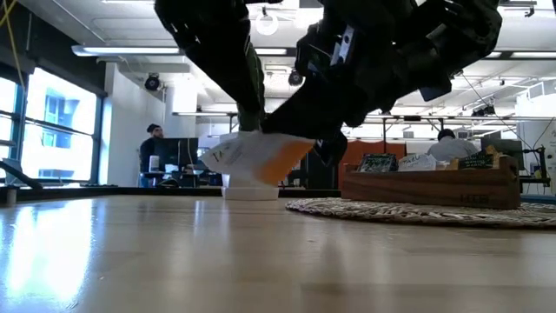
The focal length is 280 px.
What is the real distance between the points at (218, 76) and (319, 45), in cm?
11.7
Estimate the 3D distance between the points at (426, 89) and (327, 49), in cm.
13.2
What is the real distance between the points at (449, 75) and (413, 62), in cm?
6.4
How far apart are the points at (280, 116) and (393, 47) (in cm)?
14.3
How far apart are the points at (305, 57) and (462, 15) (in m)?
0.162
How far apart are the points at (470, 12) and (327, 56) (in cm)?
14.8
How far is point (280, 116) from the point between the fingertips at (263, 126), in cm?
1.8
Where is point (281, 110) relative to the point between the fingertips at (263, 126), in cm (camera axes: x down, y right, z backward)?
-1.4, 1.7, 0.2
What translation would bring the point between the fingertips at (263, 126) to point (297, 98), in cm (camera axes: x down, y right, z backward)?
-2.6, 3.2, -0.1
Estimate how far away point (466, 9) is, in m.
0.287
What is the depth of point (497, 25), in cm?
30.8
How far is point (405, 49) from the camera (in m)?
0.290
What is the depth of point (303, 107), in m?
0.262
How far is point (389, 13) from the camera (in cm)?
29.3
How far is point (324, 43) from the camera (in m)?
0.298
